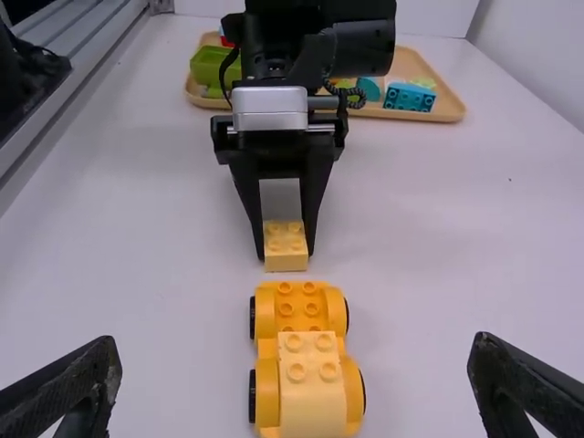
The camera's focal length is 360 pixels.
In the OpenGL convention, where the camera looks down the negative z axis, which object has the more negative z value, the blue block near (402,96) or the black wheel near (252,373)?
the blue block
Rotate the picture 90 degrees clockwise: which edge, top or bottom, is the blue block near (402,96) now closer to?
bottom
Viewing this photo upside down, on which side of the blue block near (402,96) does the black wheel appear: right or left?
right
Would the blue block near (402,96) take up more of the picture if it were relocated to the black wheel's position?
yes
